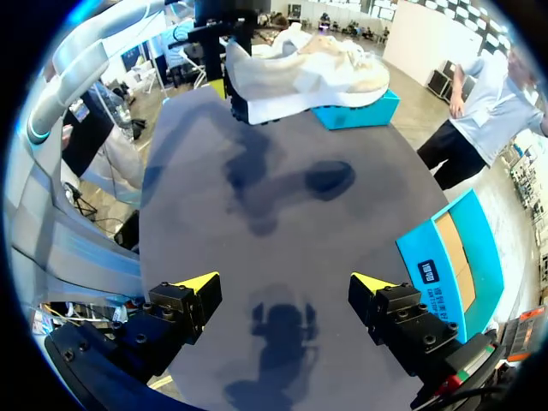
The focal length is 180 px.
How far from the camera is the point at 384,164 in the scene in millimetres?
502

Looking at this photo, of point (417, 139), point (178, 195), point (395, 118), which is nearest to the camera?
point (178, 195)

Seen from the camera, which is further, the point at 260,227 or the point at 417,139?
the point at 417,139

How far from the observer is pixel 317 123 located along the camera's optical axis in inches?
22.37

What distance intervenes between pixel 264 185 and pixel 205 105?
51.1cm

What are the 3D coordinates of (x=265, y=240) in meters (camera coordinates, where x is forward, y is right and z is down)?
(0.389, -0.044, 0.065)

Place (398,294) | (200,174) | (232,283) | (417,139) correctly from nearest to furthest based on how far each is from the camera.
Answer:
(398,294) < (232,283) < (200,174) < (417,139)

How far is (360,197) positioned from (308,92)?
0.318m

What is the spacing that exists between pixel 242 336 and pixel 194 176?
424mm

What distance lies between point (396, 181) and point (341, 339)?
45.9 centimetres

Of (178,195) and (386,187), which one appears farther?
(386,187)

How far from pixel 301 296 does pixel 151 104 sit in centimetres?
367.2

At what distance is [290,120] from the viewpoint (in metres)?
0.572

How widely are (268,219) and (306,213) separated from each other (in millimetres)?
91

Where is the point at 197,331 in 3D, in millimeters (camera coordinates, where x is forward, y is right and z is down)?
(62, -41, 56)

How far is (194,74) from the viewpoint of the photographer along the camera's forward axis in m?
2.251

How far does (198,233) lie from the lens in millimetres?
388

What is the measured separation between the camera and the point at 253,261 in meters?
0.367

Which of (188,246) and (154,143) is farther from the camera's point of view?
(154,143)

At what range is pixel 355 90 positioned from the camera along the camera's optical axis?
0.208 meters

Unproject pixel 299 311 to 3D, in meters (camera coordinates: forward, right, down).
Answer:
(0.325, 0.027, 0.205)

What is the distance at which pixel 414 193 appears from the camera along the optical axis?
46.0 centimetres

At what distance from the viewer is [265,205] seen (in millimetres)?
426
